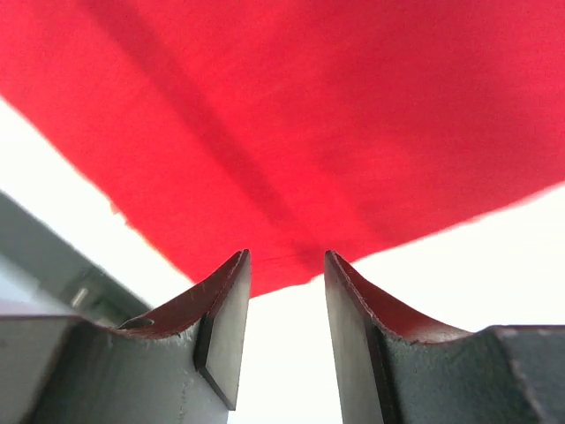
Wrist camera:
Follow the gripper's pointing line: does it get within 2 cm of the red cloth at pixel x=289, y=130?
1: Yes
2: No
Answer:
1
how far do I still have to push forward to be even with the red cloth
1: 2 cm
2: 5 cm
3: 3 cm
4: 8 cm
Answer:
4
